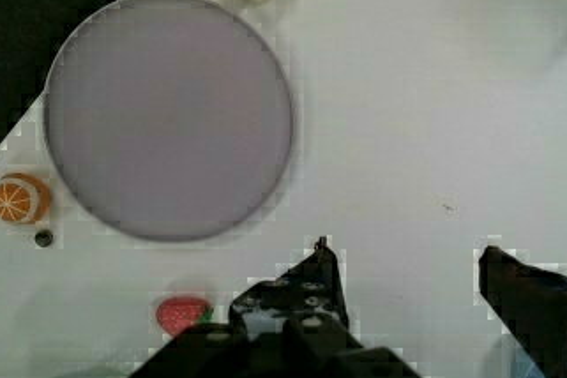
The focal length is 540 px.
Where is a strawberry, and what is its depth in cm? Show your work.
Position in the image: (182, 313)
Edges: (158, 321), (209, 300)
Size in the image = √((209 − 158)² + (321 − 300)²) = 55 px
Actual size ≈ 4.8 cm
Distance = focal length × actual size ÷ size in the image = 540 × 4.8 ÷ 55 = 47.1 cm
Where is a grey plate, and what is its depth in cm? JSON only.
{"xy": [168, 117], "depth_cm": 48.1}
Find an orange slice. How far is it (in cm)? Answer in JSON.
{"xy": [20, 198], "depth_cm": 48.4}
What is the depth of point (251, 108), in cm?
48.8
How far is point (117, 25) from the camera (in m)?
0.47
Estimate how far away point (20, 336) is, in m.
0.50
